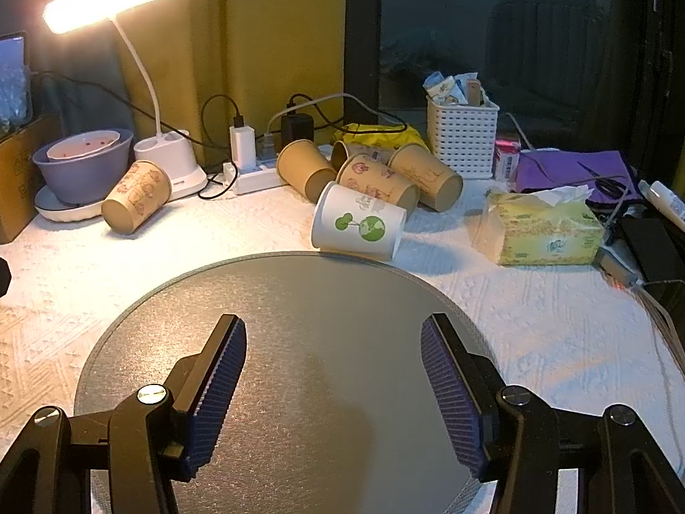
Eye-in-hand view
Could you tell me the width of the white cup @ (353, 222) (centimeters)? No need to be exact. 6 cm
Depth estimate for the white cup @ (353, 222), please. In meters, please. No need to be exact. 0.36 m
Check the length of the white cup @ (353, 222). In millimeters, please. 85 mm
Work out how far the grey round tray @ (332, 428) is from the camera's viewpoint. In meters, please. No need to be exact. 0.21 m
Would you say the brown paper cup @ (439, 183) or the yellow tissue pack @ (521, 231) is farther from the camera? The brown paper cup
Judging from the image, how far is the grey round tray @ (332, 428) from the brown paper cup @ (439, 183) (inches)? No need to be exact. 12 in
